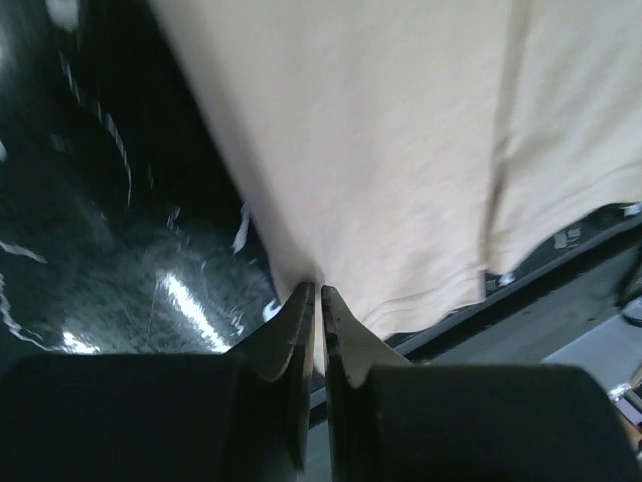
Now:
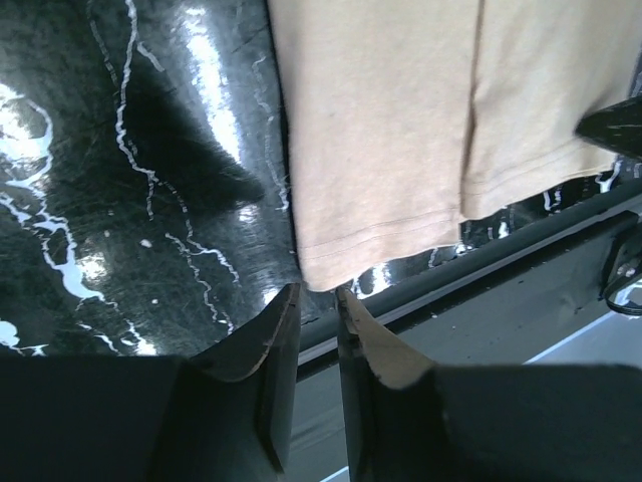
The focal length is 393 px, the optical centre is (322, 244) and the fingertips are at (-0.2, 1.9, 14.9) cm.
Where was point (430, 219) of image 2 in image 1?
[449, 284]
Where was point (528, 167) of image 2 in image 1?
[564, 203]
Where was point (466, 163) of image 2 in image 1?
[490, 222]
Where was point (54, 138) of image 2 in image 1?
out of view
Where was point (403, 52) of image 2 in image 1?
[408, 133]
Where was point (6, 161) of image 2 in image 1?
out of view
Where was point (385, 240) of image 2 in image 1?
[397, 316]
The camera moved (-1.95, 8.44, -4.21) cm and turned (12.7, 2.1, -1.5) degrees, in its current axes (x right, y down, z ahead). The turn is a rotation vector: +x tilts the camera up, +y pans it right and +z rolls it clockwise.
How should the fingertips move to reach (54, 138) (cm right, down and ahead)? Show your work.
Match in image 1: out of view, so can't triangulate
Estimated depth ≈ 13.3 cm
Right of the camera ≈ -9.2 cm
Down from the camera ≈ -3.7 cm
From the fingertips = (right, down, depth) - fingertips = (-9.2, -3.7, 13.3) - (-0.2, 1.9, 14.9) = (-9.0, -5.6, -1.6) cm
Would the fingertips close on that exact spot? no
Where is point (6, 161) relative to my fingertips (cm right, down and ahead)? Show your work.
Match in image 1: out of view, so can't triangulate
Estimated depth ≈ 13.0 cm
Right of the camera ≈ -10.6 cm
Down from the camera ≈ -2.8 cm
From the fingertips = (right, down, depth) - fingertips = (-10.6, -2.8, 13.0) - (-0.2, 1.9, 14.9) = (-10.4, -4.7, -1.9) cm
Would the fingertips close on that exact spot? no
